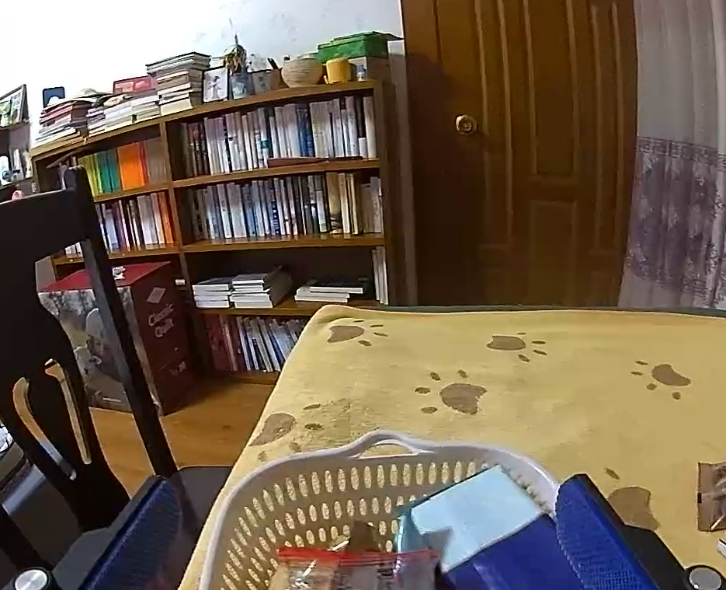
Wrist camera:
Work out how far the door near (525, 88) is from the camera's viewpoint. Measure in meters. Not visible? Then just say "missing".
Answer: About 1.51 meters.
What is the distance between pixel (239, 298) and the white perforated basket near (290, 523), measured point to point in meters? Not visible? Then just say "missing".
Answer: About 1.61 meters.
